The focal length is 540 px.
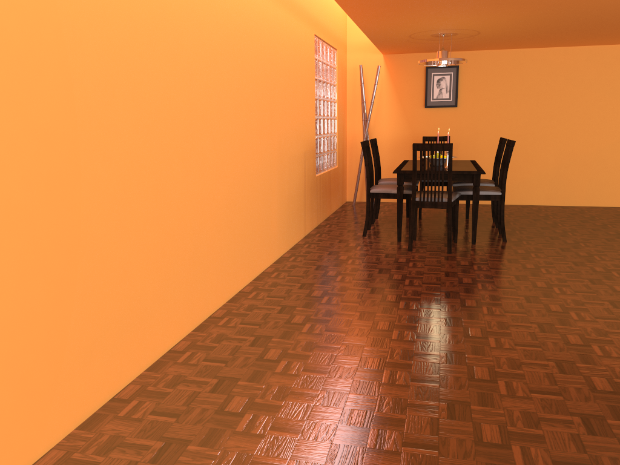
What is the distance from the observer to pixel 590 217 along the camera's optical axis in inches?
210

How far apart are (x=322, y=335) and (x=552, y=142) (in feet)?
15.1

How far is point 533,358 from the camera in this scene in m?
2.19

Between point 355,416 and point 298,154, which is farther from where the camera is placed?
point 298,154

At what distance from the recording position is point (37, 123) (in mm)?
1519

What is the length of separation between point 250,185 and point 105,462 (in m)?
1.96

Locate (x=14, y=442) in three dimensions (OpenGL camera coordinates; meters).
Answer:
(-0.81, -0.58, -1.47)

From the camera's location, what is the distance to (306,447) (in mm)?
1608

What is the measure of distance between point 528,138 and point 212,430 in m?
5.37

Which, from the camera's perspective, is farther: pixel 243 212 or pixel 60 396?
pixel 243 212

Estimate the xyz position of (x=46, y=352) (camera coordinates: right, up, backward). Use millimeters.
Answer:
(-778, -353, -1583)

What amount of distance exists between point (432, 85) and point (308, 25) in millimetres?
2151

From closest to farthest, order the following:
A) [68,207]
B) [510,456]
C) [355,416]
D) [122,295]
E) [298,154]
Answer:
[510,456] < [68,207] < [355,416] < [122,295] < [298,154]

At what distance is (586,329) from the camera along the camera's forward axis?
2.48 meters

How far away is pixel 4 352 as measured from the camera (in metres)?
1.43

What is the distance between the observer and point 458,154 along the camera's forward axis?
6210 millimetres

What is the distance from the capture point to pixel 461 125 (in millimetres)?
6136

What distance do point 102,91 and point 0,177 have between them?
1.74 feet

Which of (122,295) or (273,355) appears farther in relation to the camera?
(273,355)

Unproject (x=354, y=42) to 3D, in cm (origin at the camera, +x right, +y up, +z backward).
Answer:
(52, 220, -623)

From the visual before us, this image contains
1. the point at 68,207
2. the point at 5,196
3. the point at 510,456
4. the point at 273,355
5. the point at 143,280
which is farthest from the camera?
the point at 273,355

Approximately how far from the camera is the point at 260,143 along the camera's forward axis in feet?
11.1

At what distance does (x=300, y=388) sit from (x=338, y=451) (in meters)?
0.40
